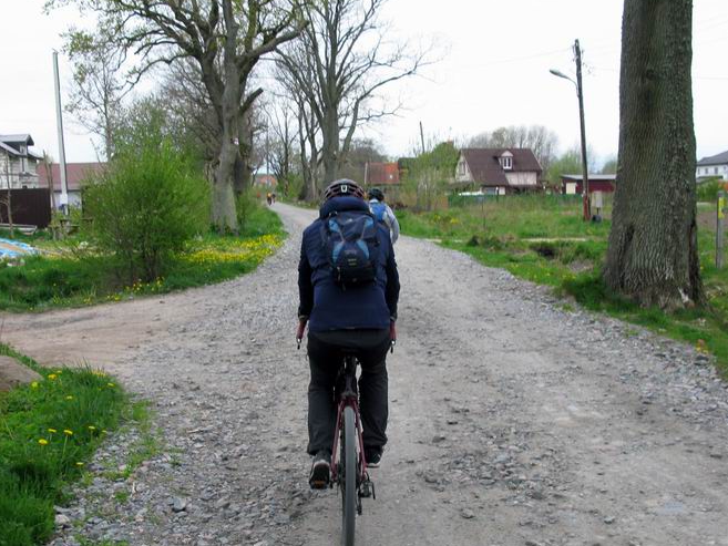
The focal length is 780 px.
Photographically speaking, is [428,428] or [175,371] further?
[175,371]

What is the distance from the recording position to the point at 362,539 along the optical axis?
4414mm

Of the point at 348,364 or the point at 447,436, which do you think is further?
the point at 447,436

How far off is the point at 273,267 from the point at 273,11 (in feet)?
45.1

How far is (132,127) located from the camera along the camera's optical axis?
33.9m

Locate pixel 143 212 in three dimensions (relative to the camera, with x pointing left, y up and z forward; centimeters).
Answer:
(460, 127, 1625)

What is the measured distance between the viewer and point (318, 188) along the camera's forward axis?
7959 cm

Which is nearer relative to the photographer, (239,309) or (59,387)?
(59,387)

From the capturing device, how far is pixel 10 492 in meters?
4.59

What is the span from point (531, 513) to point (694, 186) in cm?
792

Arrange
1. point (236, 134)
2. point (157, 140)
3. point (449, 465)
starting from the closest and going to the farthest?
point (449, 465) → point (157, 140) → point (236, 134)

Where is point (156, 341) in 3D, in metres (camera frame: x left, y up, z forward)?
(2.89, -0.96, 10.85)

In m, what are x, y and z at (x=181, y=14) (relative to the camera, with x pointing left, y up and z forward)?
(6.62, 9.35, 28.30)

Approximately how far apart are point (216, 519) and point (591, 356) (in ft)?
18.0

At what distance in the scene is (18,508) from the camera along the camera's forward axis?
4.37 meters

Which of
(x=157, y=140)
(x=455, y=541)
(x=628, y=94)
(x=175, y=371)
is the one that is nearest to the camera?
(x=455, y=541)

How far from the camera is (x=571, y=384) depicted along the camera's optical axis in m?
7.76

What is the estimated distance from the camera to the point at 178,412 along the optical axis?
7188 millimetres

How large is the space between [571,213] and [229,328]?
3235 cm

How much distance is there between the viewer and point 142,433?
642 centimetres

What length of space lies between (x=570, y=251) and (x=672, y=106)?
8.13 m

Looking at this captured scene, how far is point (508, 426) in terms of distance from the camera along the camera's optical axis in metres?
6.42

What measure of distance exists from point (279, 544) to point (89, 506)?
1330 mm
